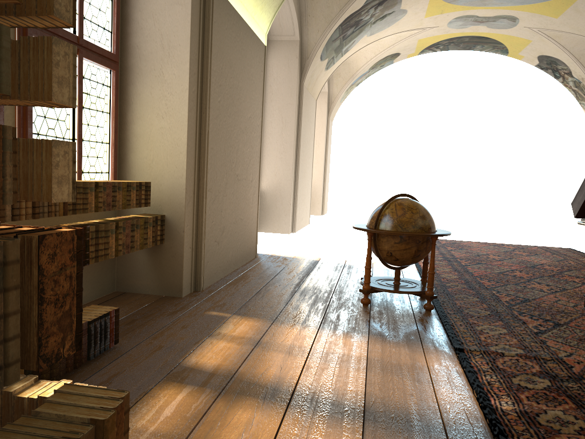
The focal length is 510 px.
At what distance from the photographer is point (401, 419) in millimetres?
3400

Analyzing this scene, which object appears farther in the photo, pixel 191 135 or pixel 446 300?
pixel 446 300

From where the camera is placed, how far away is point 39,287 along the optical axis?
2085 millimetres

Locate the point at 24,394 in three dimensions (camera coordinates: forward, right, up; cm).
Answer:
(263, -139, -85)

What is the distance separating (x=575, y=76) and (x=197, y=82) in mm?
19038

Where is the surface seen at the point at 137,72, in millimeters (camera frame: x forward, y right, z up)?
(6206, -1900, 1926)

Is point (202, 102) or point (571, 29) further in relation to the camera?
point (571, 29)

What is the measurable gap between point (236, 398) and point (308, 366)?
0.86 meters

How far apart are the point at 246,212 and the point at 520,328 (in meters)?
4.86

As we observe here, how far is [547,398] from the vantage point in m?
3.81

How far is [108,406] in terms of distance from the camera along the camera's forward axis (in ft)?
7.07

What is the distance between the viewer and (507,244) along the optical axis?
46.8 ft

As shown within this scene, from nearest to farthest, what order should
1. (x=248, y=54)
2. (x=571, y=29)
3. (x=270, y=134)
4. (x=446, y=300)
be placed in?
1. (x=446, y=300)
2. (x=248, y=54)
3. (x=270, y=134)
4. (x=571, y=29)

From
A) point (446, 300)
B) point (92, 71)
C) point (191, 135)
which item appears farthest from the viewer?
point (446, 300)

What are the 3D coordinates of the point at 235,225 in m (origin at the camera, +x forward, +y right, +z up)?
(8.26, -0.93, 0.07)

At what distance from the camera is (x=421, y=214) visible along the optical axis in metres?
6.36

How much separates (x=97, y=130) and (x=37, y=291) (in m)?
4.17

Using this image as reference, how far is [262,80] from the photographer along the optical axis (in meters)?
9.39

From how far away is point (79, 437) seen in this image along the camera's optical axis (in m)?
1.88

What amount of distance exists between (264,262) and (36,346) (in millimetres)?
7237

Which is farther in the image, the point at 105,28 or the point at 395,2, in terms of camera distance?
the point at 395,2

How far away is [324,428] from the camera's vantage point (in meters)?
3.22

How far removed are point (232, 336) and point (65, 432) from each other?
10.0 feet
